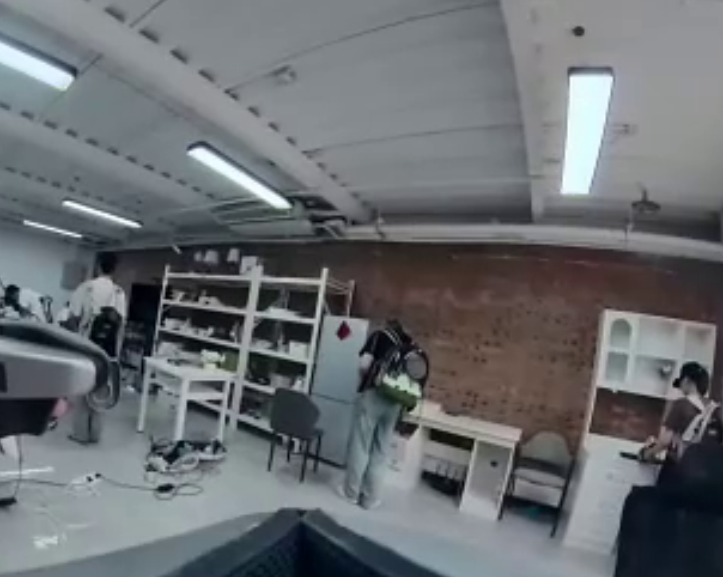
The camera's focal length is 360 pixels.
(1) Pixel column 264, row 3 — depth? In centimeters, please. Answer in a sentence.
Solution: Measured from the camera, pixel column 264, row 3 is 159 centimeters away.
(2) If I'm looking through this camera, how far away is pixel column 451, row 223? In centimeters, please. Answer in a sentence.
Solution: Seen from the camera, pixel column 451, row 223 lies at a depth of 356 centimeters.
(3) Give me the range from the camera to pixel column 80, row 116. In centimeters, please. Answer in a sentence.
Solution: The photo places pixel column 80, row 116 at a depth of 258 centimeters.
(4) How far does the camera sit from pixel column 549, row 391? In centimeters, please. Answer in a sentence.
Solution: The camera's distance to pixel column 549, row 391 comes out to 321 centimeters.
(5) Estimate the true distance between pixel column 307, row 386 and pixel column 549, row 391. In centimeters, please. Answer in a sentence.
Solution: Between pixel column 307, row 386 and pixel column 549, row 391, the distance is 239 centimeters.
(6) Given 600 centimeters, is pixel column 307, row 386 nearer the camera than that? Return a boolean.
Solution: True
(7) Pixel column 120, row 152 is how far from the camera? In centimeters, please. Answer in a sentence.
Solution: The camera sees pixel column 120, row 152 at a depth of 332 centimeters.
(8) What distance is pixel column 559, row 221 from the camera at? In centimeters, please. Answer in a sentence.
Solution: Pixel column 559, row 221 appears at a camera distance of 359 centimeters.
